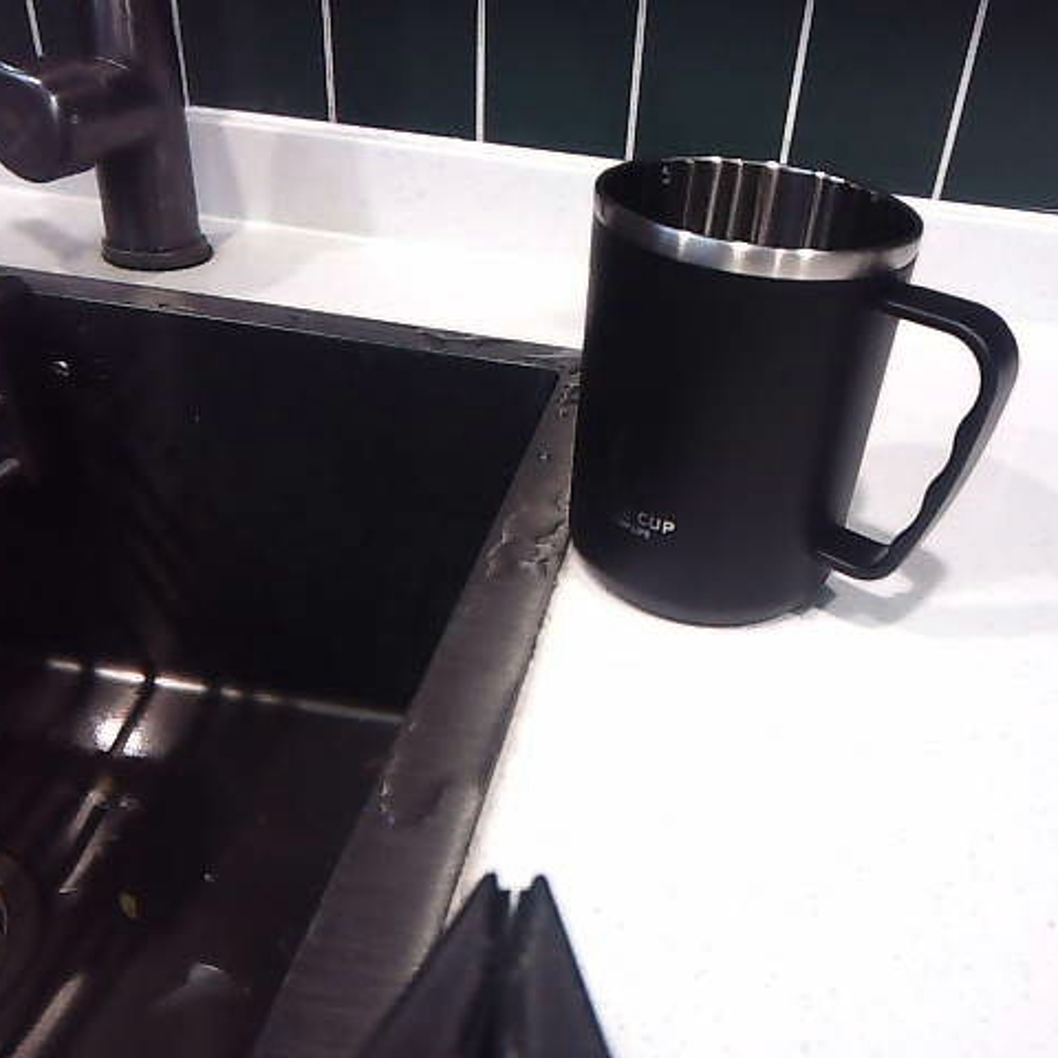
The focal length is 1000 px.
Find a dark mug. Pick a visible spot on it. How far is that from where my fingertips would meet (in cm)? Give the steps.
Where the fingertips would meet: pixel (525, 916), depth: about 9.6 cm
Dark mug: pixel (750, 296), depth: about 23.0 cm
Ahead = object depth - fingertip depth = 23.0 - 9.6 = 13.4 cm
Right of the fingertips: about 3.9 cm
Down from the fingertips: about -9.0 cm
Total distance = sqrt(ahead^2 + right^2 + down^2) = sqrt(13.4^2 + 3.9^2 + (-9.0)^2) = 16.6 cm
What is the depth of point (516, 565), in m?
0.30
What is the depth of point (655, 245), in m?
0.23
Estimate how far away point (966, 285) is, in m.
0.51
